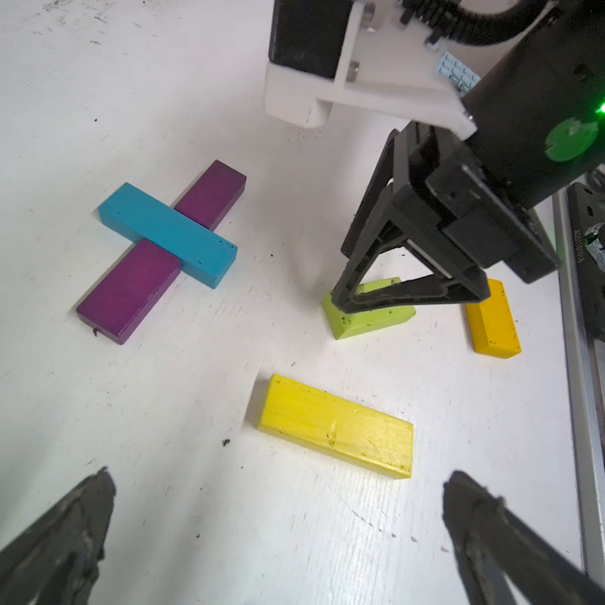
With respect to the gripper tips, the lateral displacement of the teal block at pixel [133, 213] is 9.5 centimeters left.
The distance from the fingertips to the yellow block at pixel [314, 419] is 10.0 centimeters.
In the gripper's frame, the teal block at pixel [133, 213]'s up/down displacement from the approach line is 3.3 centimeters up.
Moving straight along its axis, the tool tip reaches the level of the teal block at pixel [133, 213] after 16.3 centimeters.
